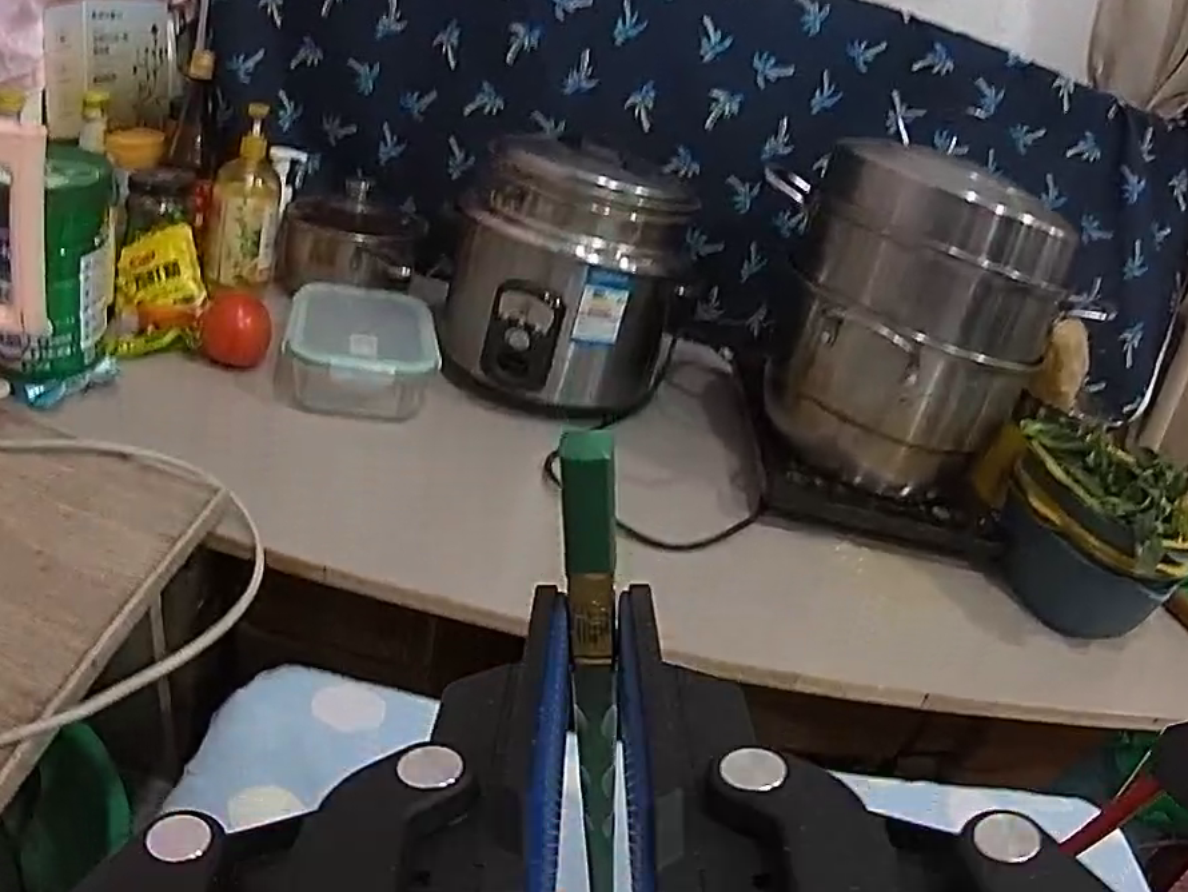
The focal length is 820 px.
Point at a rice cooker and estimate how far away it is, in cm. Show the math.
Pixel: (571, 297)
Edge pixels: (537, 412), (585, 152)
Size in the image = √((585 − 537)² + (412 − 152)²) = 264 px
Real size ≈ 26.8 cm
Depth = focal length × real size / size in the image = 820 × 26.8 / 264 = 83.2 cm
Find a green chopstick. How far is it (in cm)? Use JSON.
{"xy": [587, 524], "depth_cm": 10.4}
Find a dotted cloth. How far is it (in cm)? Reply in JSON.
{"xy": [311, 717], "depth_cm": 48.5}
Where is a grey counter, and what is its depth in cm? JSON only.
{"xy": [458, 490], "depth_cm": 70.0}
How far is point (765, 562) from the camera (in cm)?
72.1
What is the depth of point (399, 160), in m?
1.082
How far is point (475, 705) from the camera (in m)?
0.095
